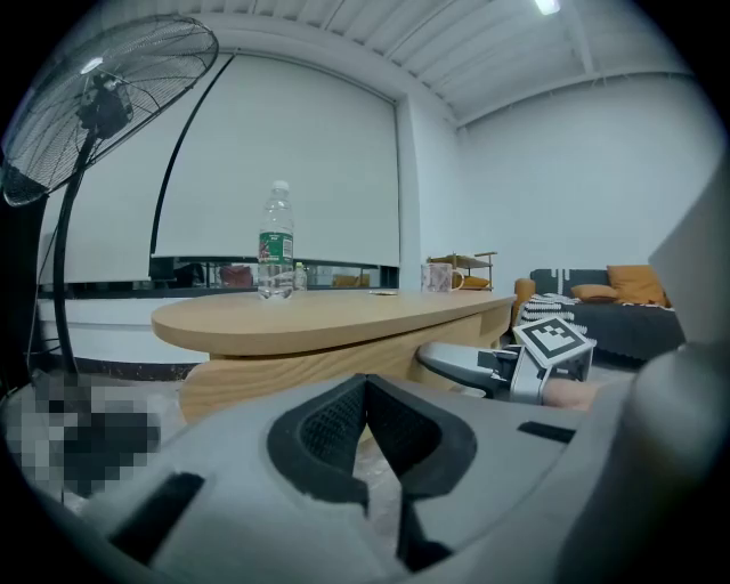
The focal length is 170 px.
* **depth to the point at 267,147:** 0.85 m
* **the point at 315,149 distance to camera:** 1.03 m
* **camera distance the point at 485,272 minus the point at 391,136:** 0.41 m
